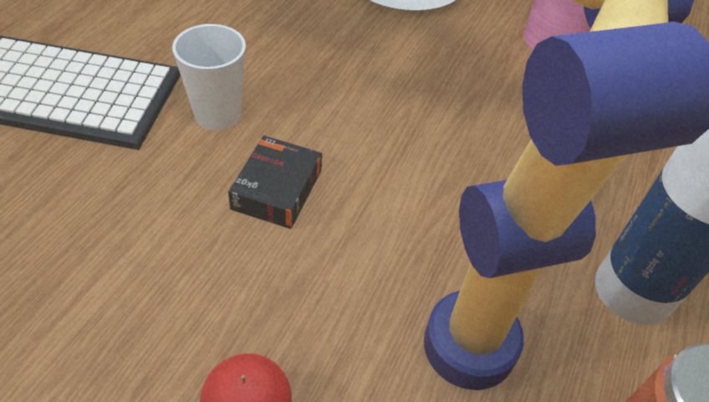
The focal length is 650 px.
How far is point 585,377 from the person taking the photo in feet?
1.851

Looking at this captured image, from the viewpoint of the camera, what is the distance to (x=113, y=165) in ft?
2.232

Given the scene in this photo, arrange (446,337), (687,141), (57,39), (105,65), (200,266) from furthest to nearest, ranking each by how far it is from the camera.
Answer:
(57,39)
(105,65)
(200,266)
(446,337)
(687,141)

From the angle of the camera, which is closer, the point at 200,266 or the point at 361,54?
the point at 200,266

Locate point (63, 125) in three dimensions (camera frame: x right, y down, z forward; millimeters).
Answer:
(-312, -81, 693)

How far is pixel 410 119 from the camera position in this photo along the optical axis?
0.756 m

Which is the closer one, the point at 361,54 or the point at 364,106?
the point at 364,106

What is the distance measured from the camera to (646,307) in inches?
22.86

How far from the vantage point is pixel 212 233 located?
2.080 feet

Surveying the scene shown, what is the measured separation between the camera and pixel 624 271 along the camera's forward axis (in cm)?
57.4

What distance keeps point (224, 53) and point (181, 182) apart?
0.151m

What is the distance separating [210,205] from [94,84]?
215 mm

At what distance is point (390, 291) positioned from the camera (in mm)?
606

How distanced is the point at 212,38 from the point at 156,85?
9.4 cm

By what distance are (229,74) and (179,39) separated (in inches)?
2.63

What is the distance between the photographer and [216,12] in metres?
0.861

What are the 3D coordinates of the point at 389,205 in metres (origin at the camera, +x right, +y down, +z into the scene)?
(0.036, 0.005, 0.672)

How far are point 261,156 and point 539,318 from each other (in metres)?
0.315

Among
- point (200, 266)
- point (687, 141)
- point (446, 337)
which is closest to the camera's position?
point (687, 141)

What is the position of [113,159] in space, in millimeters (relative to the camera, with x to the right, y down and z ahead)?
(-255, -44, 685)

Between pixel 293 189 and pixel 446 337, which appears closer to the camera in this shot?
pixel 446 337

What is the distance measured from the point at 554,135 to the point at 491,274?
0.422 ft

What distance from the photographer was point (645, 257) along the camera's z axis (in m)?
0.546
